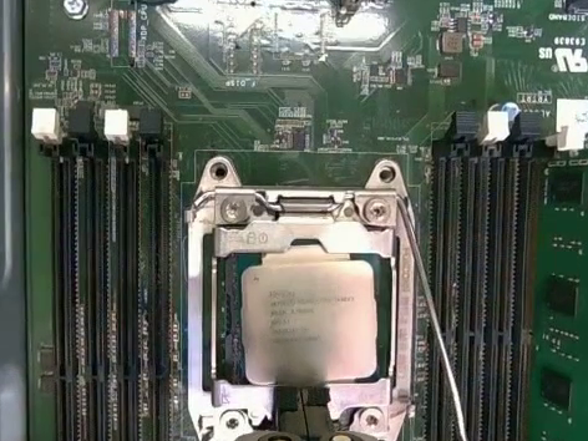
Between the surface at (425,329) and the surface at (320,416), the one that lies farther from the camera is the surface at (425,329).
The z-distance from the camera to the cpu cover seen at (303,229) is 15.9 cm.
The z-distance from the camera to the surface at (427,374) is 17.1 cm.
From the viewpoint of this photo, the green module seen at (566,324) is 15.6 cm away.
